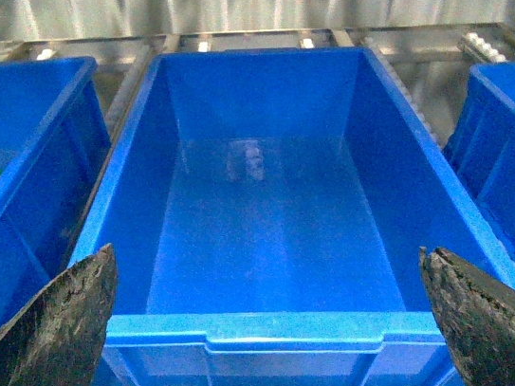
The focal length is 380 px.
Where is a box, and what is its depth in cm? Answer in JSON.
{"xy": [254, 328], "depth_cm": 25.5}
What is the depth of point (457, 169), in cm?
57.2
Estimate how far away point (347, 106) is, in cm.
69.2
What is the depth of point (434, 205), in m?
0.369
